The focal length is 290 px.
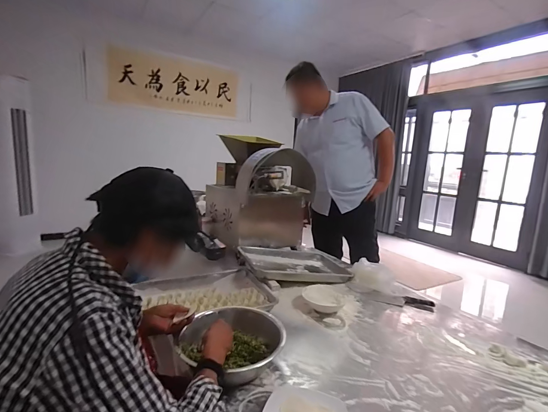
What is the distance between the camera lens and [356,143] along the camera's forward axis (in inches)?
67.23

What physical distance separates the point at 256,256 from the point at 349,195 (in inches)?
27.29

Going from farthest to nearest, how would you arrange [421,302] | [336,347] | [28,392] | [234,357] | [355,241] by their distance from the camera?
[355,241] > [421,302] > [336,347] > [234,357] > [28,392]

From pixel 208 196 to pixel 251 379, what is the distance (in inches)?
46.75

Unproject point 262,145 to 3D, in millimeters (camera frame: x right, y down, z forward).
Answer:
(-59, -327, 1566)

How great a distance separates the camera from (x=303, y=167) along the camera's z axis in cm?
153.6

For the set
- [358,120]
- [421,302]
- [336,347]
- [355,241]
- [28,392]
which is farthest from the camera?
[355,241]

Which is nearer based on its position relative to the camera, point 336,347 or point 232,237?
point 336,347

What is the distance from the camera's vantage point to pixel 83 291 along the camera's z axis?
429mm

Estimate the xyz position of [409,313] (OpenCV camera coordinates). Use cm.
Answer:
(51.2, 39.9, 109.9)

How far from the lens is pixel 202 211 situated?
6.390ft

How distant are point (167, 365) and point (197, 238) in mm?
1079

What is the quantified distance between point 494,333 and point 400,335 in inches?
13.82

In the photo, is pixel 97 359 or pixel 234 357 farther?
pixel 234 357

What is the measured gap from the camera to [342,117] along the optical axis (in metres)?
1.685

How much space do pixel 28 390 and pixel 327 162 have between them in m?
1.538

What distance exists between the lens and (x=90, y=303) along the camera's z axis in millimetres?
424

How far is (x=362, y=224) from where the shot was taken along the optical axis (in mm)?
1843

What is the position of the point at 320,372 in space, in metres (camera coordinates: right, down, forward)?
(0.123, 0.433, 0.769)

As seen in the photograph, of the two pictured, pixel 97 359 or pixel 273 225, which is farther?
pixel 273 225

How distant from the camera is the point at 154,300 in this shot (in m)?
1.042

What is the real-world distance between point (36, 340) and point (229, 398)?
1.416 feet

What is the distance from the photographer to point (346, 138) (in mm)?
1693
